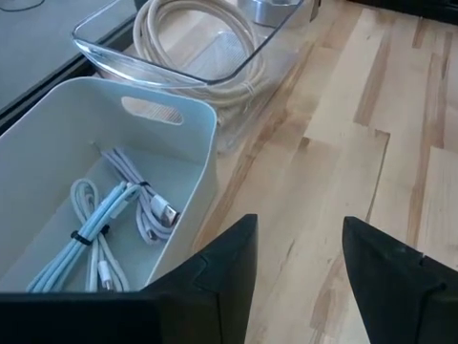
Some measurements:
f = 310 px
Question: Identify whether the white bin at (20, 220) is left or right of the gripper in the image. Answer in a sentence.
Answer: Aligning the TCP with the white bin requires a shift to the left.

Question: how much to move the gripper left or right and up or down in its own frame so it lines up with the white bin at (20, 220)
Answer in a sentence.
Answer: The sideways and vertical offset from the gripper's axis to the white bin at (20, 220) is 8.1 inches left and 2.3 inches down.

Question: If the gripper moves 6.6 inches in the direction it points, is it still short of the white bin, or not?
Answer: no

